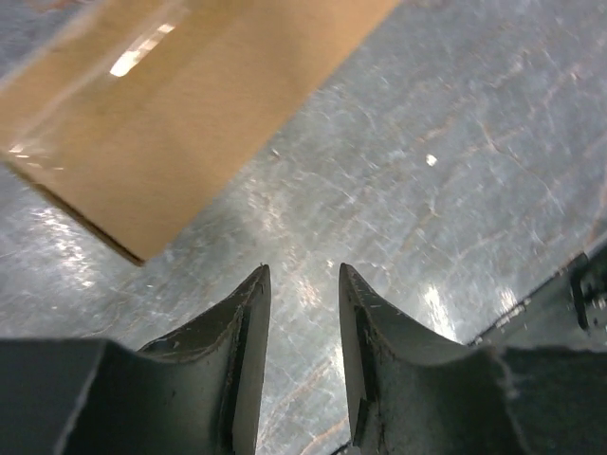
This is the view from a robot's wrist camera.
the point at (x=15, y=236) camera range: 0.16 m
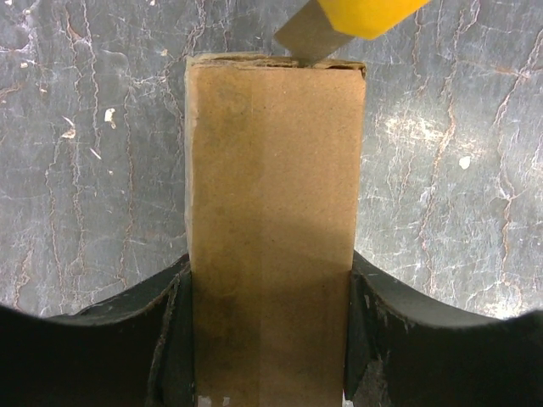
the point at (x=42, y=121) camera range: 0.18 m
